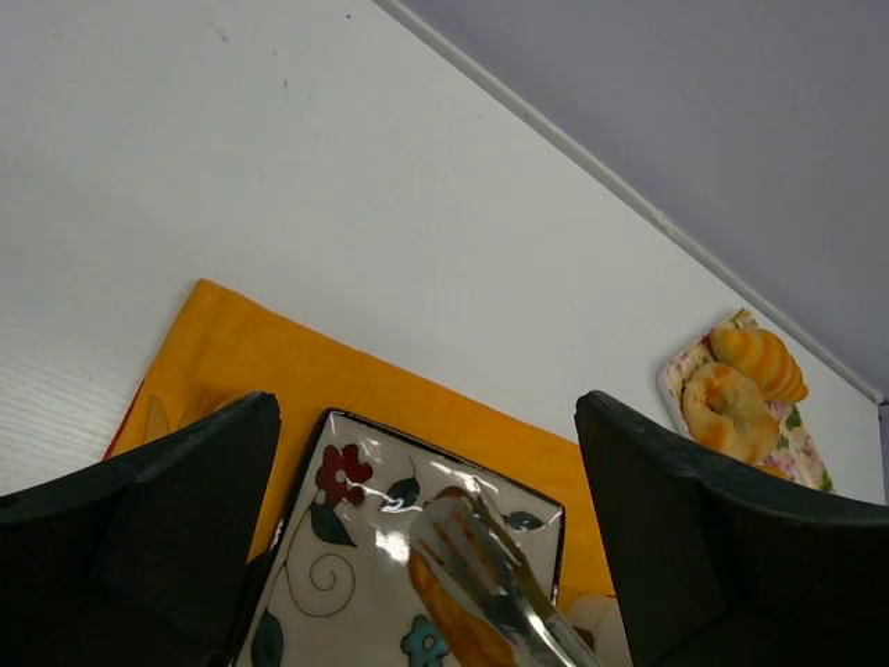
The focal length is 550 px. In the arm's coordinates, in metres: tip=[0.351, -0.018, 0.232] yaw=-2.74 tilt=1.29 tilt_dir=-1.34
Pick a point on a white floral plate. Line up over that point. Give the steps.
White floral plate: at (342, 563)
Going straight down, the gripper lands at: (250, 476)
Error right in the image ≈ 0.061 m
Error up in the image ≈ -0.049 m
Image right, in the arm's axes = (cos(yaw), sin(yaw)) = (cos(-2.74), sin(-2.74)) = (-0.920, -0.391)
Image up, in the arm's axes = (-sin(yaw), cos(yaw)) = (0.391, -0.920)
Move = error right * image right + error up * image up = 0.061 * (-0.920, -0.391) + (-0.049) * (0.391, -0.920) = (-0.075, 0.021) m
Goal = tip + move = (0.351, -0.018) + (-0.075, 0.021) = (0.276, 0.003) m
Length of the move = sqrt((-0.075)^2 + 0.021^2) = 0.078 m
Lined up to begin with (within 0.02 m)? 0.078 >= 0.02, so no
